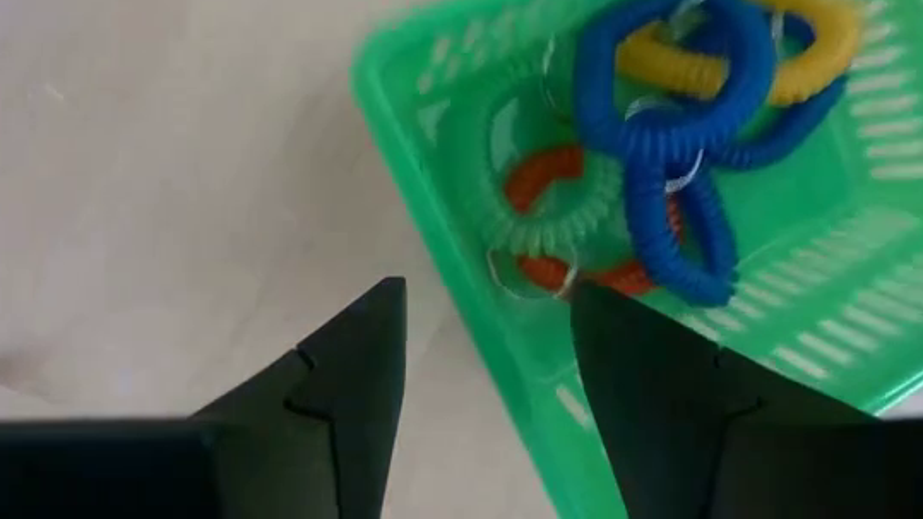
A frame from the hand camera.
If I add a logo on one half, which half makes it overlap the part of the green basket at <860, 310>, right or left?
=> Right
If the arm reached for the image centre instead of the blue coil at <658, 136>, which way would it need to shift to reach the blue coil at <658, 136>, left or right?
=> Right
